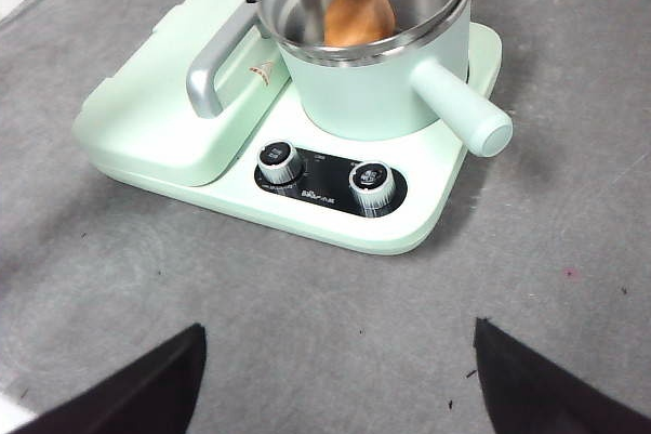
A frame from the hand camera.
Distance of the spot seen at (374,87) from the gripper fingertips?
Around 10.6 inches.

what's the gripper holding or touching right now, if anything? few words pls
nothing

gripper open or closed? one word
open

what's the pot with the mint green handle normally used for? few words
cooking or heating food

Would you say the spot seen at (358,12) is less than 30 inches from the gripper's fingertips?
Yes.

